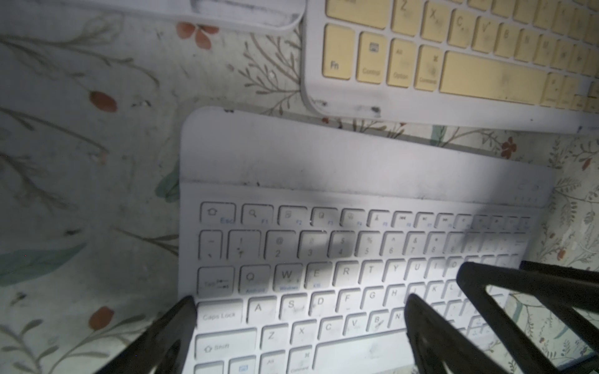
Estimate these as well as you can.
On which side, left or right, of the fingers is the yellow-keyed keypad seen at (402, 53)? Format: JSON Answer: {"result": "right"}
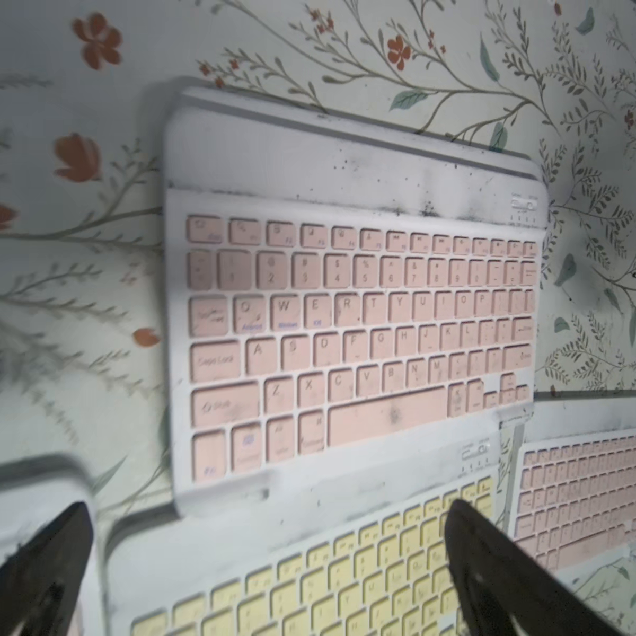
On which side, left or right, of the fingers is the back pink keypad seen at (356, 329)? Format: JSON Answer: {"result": "right"}
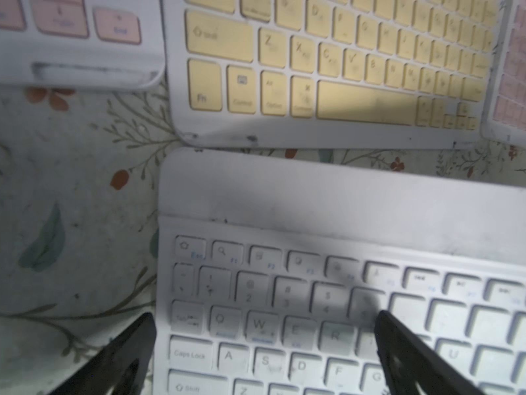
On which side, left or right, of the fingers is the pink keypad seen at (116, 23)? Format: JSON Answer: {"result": "left"}
